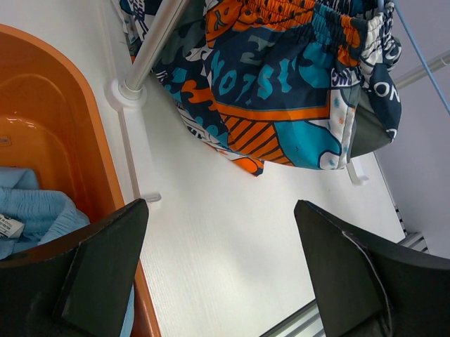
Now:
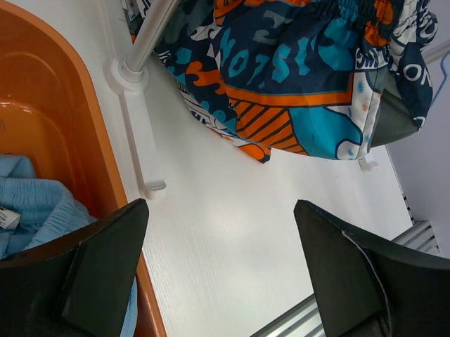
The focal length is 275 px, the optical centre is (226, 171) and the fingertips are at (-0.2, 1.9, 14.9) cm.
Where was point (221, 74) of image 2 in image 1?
[213, 91]
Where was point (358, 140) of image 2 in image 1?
[338, 151]
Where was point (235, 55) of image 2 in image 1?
[225, 75]
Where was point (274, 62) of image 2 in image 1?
[259, 81]
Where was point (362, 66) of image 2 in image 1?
[337, 84]
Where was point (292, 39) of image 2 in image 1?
[274, 60]
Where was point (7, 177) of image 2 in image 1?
[13, 189]
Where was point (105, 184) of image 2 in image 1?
[105, 194]
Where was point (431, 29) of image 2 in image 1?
[395, 51]
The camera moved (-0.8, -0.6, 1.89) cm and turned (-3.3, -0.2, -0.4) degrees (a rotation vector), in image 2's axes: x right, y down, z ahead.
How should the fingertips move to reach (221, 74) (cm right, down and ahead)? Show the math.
In image 1: (213, 91)
Lens distortion: small
Corrected for the turn = (213, 91) rotated by (3.3, 0.2, 0.4) degrees = (214, 73)
Parallax in x = 214 - 221 = -7 px, too small to triangulate
Estimated depth ~ 27.6 cm
Right of the camera = (x - centre x) * depth / focal length = (221 - 226) * 27.6 / 275 = -0.5 cm
Down from the camera = (y - centre y) * depth / focal length = (74 - 171) * 27.6 / 275 = -9.7 cm
From the fingertips = (right, down, depth) - fingertips = (-0.5, -9.7, 27.6) - (-0.2, 1.9, 14.9) = (-0.3, -11.6, 12.7) cm
Between the fingers? no
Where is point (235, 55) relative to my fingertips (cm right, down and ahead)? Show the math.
In image 1: (225, 75)
Lens distortion: small
Corrected for the turn = (225, 75) rotated by (3.3, 0.2, 0.4) degrees = (227, 57)
Parallax in x = 227 - 235 = -8 px, too small to triangulate
Estimated depth ~ 25.6 cm
Right of the camera = (x - centre x) * depth / focal length = (235 - 226) * 25.6 / 275 = 0.8 cm
Down from the camera = (y - centre y) * depth / focal length = (55 - 171) * 25.6 / 275 = -10.8 cm
From the fingertips = (right, down, depth) - fingertips = (0.8, -10.8, 25.6) - (-0.2, 1.9, 14.9) = (1.0, -12.7, 10.7) cm
Between the fingers? no
